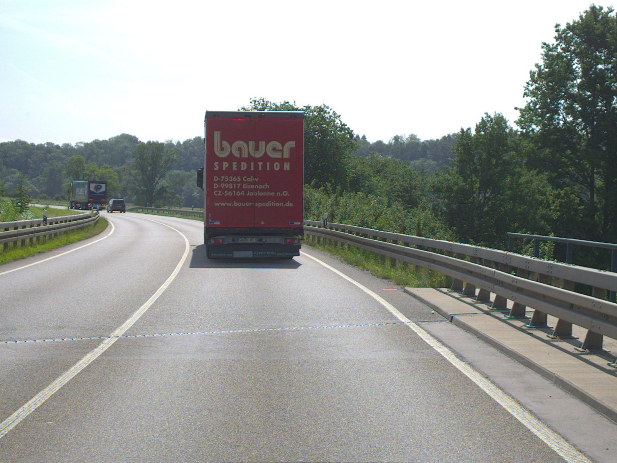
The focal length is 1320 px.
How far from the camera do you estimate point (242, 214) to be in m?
33.4

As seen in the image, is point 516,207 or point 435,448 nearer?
point 435,448

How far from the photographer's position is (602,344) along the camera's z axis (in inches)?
527

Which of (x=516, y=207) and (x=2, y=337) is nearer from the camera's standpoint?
(x=2, y=337)

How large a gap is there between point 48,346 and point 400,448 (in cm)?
688

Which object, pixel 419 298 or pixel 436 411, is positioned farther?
pixel 419 298

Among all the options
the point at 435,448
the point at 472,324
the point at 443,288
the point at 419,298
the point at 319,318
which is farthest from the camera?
the point at 443,288

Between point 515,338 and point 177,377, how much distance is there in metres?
4.56

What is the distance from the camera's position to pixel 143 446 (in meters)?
8.42

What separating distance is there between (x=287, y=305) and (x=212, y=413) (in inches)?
390

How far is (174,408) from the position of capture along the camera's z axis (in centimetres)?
1005

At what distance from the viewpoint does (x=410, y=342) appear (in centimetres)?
1493

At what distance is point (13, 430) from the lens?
8944 millimetres

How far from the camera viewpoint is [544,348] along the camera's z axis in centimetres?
1369

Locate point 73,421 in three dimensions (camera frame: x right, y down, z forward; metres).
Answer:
(-1.66, 1.34, 9.35)

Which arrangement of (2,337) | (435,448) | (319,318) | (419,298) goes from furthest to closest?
(419,298)
(319,318)
(2,337)
(435,448)

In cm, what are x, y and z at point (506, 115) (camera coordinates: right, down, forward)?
(1178, -684, 7833)

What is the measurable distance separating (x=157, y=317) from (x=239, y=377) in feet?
20.1

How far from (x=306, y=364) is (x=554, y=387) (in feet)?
8.63

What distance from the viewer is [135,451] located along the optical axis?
8.28 metres

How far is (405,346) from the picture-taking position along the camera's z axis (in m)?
14.5

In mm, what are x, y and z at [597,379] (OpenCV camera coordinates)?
(2476, 1261, 11299)

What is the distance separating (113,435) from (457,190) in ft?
226
